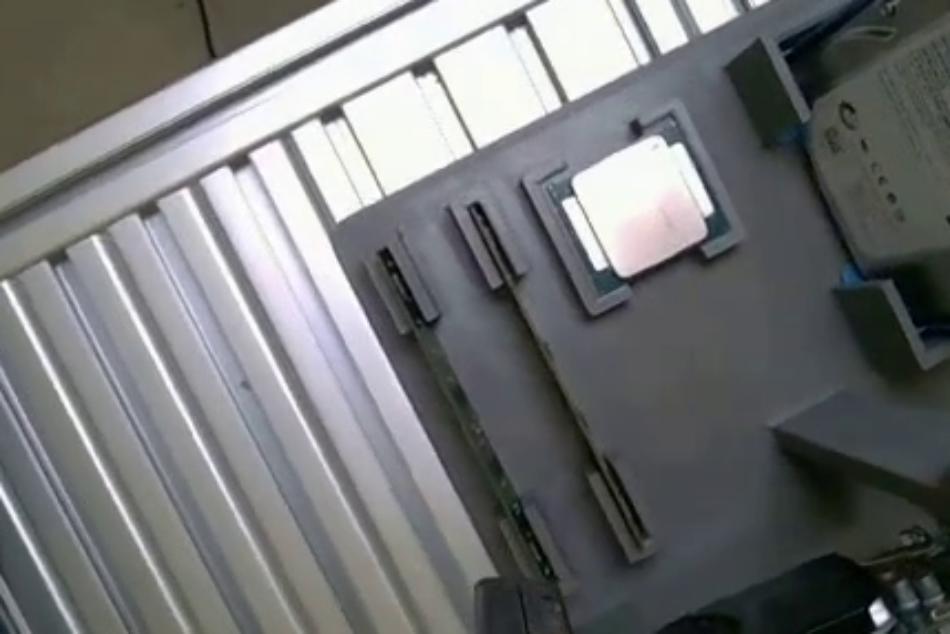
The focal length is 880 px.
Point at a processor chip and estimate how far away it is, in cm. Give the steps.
Position in the image: (636, 196)
Edges: (611, 156), (665, 260)
Size in pixels = √((665 − 611)² + (260 − 156)²) = 117 px
True size ≈ 4.2 cm
Distance = focal length × true size / size in pixels = 880 × 4.2 / 117 = 31.6 cm
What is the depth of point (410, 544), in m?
0.34
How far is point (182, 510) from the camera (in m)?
0.34
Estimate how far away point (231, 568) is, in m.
0.34
